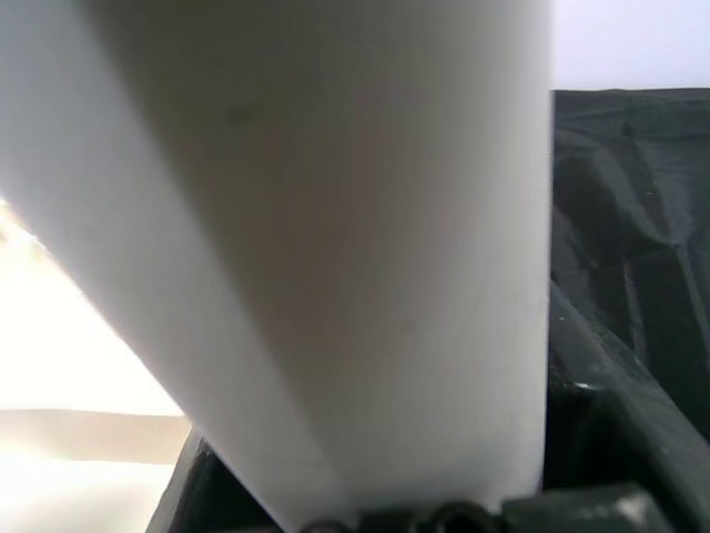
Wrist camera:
The distance from the camera to the spot at 271,403 is 5.9 cm.
The distance from the camera to the spot at 364,379 is 5.6 cm.
The distance from the camera to the spot at 231,432 is 6.4 cm.
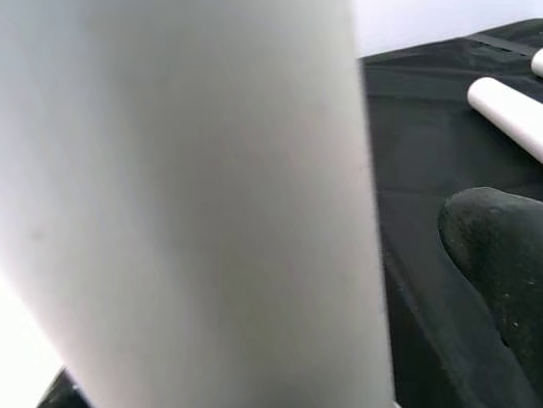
The distance from the camera to the spot at 488,57 is 52.6 cm.
The distance from the camera to the spot at 182,296 is 6.2 cm.
The distance from the camera to the spot at 222,370 is 6.8 cm.
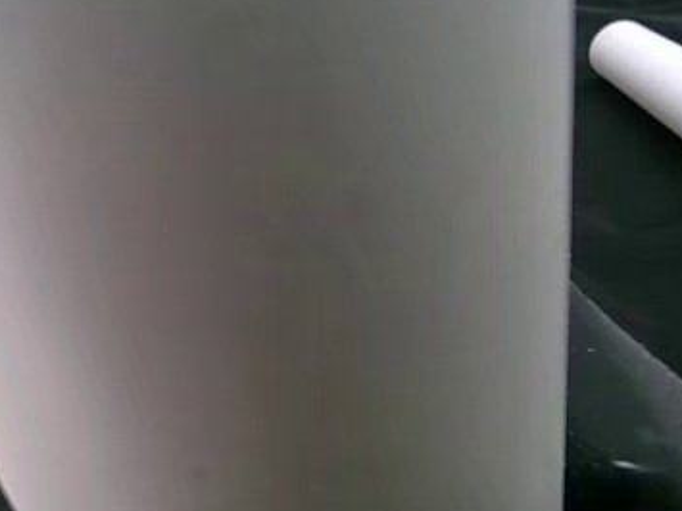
The distance from the camera to the spot at 331,231 is 5.1 cm.
The distance from the camera to the spot at 97,425 is 5.5 cm.
The distance from the camera to the spot at 193,148 is 4.6 cm.
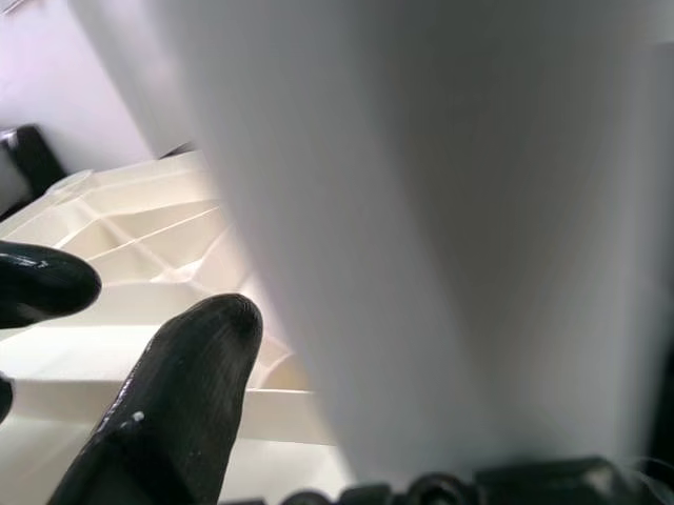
The distance from the camera to the spot at 468,478 is 8.2 cm.
The distance from the camera to the spot at 578,238 is 8.2 cm.
The distance from the camera to the spot at 155,385 is 6.3 cm.
